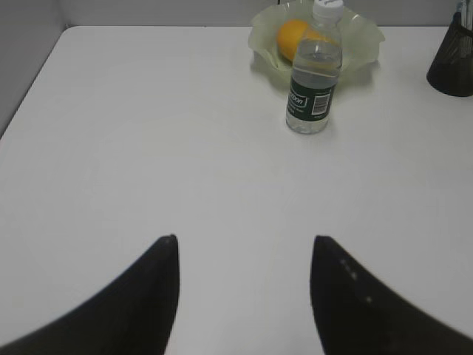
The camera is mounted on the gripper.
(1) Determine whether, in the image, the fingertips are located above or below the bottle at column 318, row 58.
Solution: Below
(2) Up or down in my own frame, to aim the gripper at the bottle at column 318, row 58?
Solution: Up
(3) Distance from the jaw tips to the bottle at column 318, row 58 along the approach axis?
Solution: 33.7 centimeters
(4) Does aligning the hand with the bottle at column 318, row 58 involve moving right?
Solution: Yes
